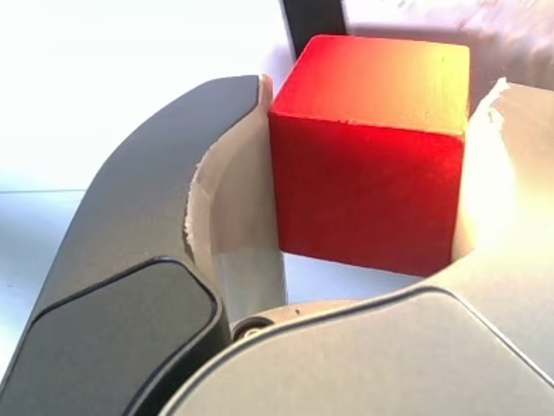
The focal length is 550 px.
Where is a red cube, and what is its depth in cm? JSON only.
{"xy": [365, 191], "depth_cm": 11.6}
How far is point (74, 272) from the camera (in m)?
0.075
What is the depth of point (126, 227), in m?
0.081
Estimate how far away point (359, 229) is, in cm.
12.1
